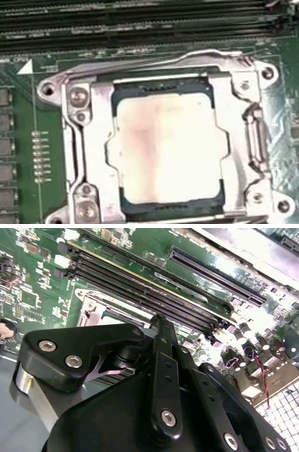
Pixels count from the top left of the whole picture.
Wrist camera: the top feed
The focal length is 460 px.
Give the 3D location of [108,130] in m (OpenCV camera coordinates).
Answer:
(-0.017, 0.007, 0.188)

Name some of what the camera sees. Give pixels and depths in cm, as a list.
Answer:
- cpu [165,152]: 18.9 cm

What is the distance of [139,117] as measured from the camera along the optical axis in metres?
0.189

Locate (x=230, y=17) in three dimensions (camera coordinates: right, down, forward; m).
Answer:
(0.035, -0.042, 0.205)

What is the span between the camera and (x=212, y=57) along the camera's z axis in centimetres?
20.1

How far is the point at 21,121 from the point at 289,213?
11.9 centimetres

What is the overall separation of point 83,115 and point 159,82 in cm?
3.5

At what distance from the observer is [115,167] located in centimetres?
18.8

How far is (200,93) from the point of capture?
0.193m

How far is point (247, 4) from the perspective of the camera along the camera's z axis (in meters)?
0.203

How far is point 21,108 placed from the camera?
0.622ft

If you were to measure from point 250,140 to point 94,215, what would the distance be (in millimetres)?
71

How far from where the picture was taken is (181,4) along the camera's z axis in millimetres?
202

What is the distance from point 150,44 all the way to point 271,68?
5.4cm

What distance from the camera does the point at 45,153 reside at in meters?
0.190
